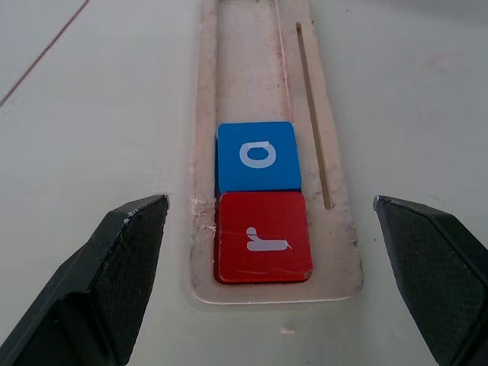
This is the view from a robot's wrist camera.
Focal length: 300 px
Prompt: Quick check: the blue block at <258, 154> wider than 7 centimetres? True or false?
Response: False

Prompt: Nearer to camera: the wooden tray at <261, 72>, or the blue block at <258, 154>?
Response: The blue block is closer to the camera.

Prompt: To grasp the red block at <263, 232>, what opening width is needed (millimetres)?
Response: Roughly 30 millimetres.

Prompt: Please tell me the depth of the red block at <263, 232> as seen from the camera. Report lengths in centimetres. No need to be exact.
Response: 10 centimetres, roughly.

